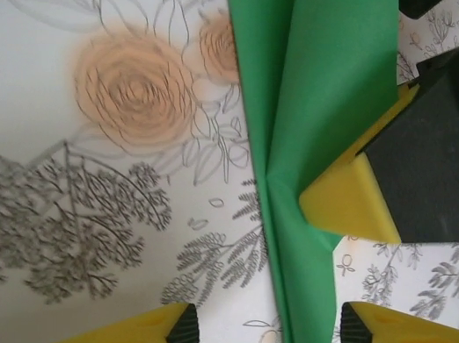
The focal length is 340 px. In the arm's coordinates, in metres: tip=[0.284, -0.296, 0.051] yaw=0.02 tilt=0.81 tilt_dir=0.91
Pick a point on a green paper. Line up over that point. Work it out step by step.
Green paper: at (335, 86)
Spot straight below the gripper: (214, 299)
Offset right in the image ≈ 0.034 m
Offset up in the image ≈ 0.077 m
Image right, in the arm's axes = (cos(yaw), sin(yaw)) = (cos(0.02), sin(0.02)) = (1.000, 0.020)
Image up, in the arm's axes = (-sin(yaw), cos(yaw)) = (-0.020, 1.000)
Move = offset right × image right + offset up × image up = 0.034 × (1.000, 0.020) + 0.077 × (-0.020, 1.000) = (0.032, 0.078) m
Target = tip + move = (0.284, -0.296) + (0.032, 0.078) = (0.316, -0.218) m
Distance to move = √(0.032² + 0.078²) = 0.084 m
Already lined up (within 0.02 m)? 0.084 ≥ 0.02, so no
